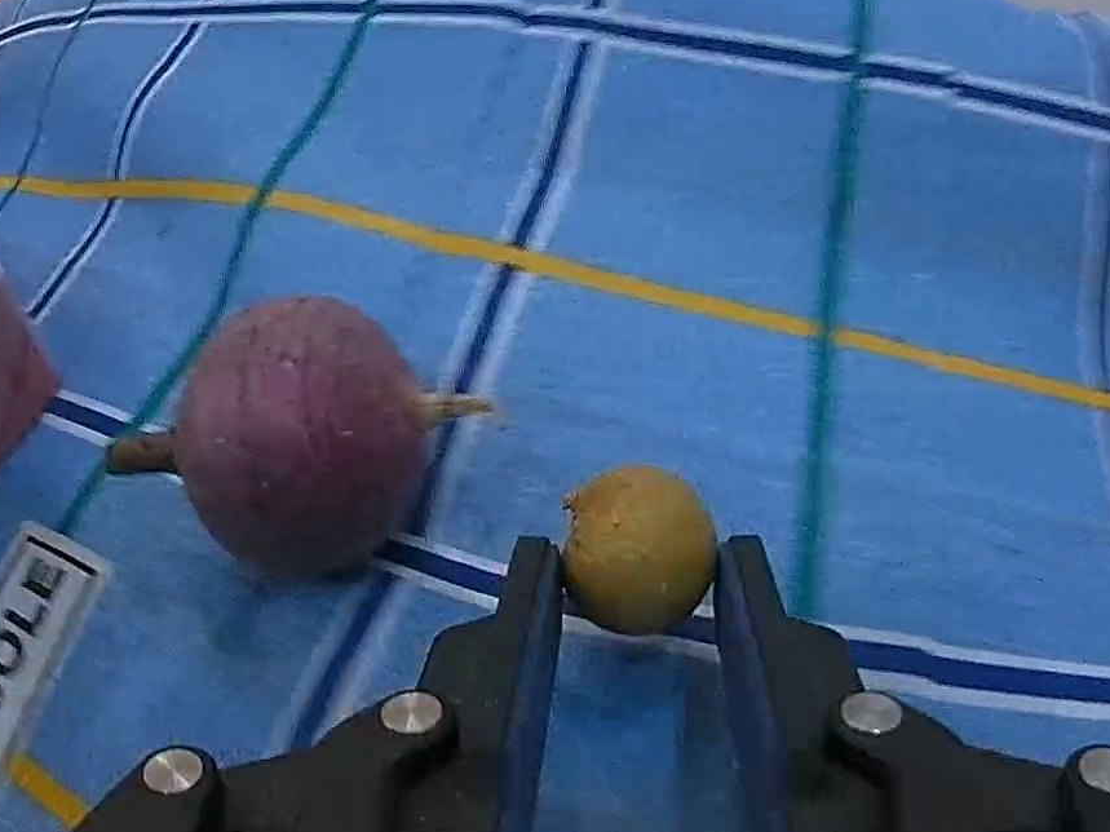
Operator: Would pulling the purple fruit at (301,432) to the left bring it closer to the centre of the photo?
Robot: No.
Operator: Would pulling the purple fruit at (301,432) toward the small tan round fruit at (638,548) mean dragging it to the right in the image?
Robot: Yes.
